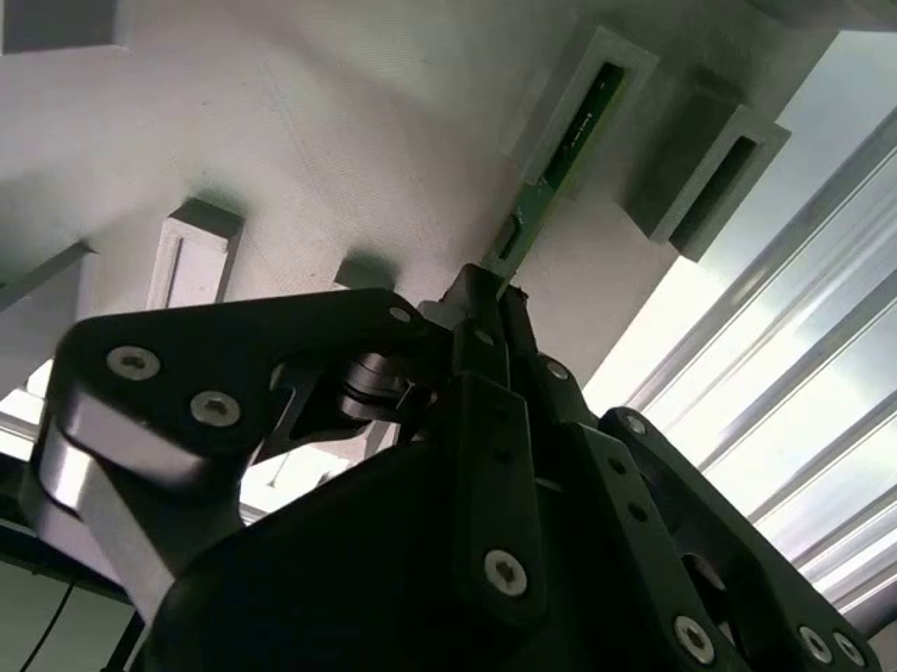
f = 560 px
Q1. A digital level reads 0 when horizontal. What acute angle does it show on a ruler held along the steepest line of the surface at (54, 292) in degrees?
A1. 86°

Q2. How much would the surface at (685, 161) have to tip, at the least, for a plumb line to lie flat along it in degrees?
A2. 5°

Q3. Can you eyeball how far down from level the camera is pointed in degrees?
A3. 57°

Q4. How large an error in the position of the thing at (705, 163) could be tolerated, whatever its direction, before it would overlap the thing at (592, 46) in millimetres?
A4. 20mm

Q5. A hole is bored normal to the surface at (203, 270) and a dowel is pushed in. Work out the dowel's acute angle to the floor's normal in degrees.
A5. 8°

